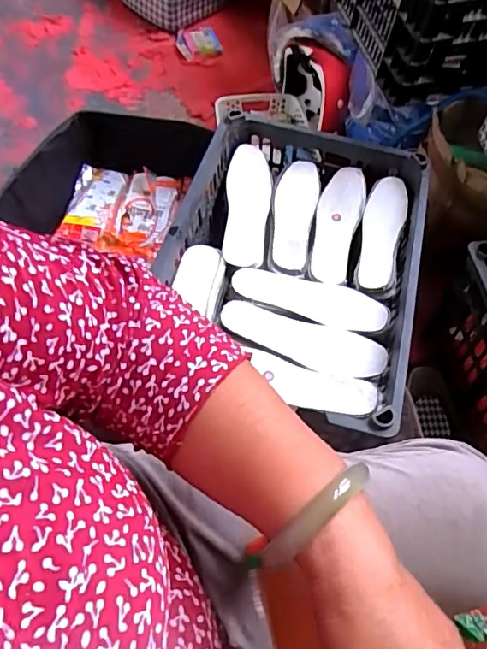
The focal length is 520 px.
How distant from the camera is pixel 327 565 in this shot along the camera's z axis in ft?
0.827

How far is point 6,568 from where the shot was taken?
0.195 meters

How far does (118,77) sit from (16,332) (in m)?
1.308

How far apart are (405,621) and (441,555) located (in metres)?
0.148

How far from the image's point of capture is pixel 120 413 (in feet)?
1.043

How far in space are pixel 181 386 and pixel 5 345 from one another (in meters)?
0.098

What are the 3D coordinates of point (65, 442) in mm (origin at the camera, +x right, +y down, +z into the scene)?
(-81, 54, 251)

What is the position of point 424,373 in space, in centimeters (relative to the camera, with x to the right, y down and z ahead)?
(31.4, 8.3, 86.3)

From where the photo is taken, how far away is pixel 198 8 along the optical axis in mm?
1453

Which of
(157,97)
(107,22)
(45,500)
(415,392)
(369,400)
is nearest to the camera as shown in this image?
(45,500)

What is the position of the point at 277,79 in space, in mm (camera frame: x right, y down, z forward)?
(87, -593, 1240)

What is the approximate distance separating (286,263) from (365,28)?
499 mm

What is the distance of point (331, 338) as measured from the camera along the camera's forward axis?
701 millimetres

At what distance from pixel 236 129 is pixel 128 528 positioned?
72.8cm

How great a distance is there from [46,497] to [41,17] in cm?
170.9

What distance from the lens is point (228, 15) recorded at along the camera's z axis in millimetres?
1472

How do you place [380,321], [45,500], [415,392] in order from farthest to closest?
[415,392] > [380,321] > [45,500]

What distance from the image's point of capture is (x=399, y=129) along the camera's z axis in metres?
0.946

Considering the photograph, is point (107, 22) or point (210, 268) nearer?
point (210, 268)

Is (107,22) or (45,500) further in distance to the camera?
(107,22)

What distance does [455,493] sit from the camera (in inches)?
14.67

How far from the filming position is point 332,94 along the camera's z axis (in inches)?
43.13
